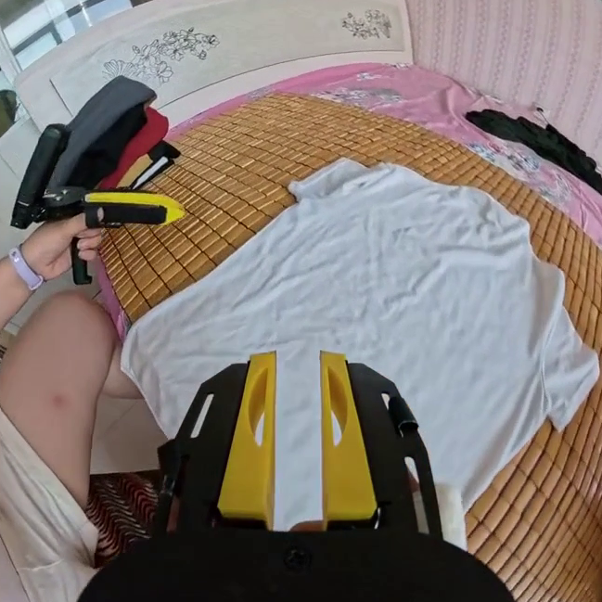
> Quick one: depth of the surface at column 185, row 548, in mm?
roughly 34mm
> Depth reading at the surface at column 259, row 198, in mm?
roughly 490mm
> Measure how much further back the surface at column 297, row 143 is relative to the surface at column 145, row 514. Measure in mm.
roughly 307mm
